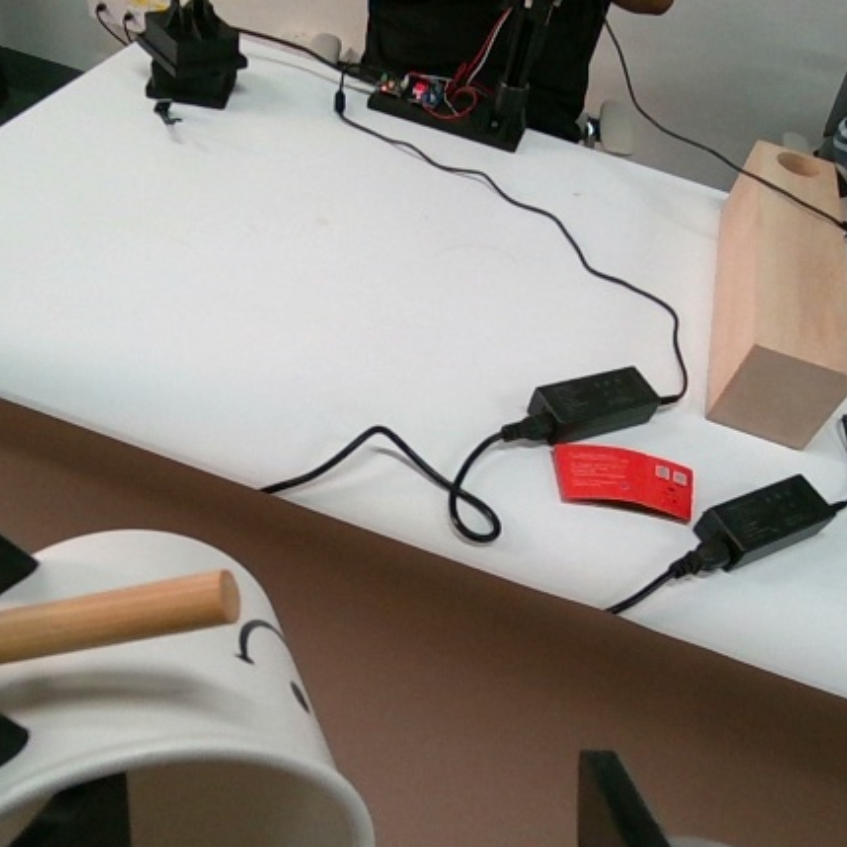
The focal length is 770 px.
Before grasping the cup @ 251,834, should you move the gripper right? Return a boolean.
False
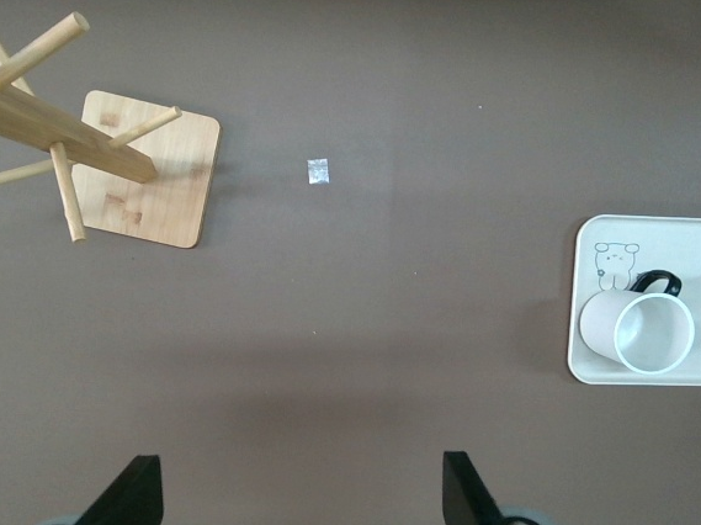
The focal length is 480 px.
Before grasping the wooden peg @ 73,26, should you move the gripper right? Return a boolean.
False
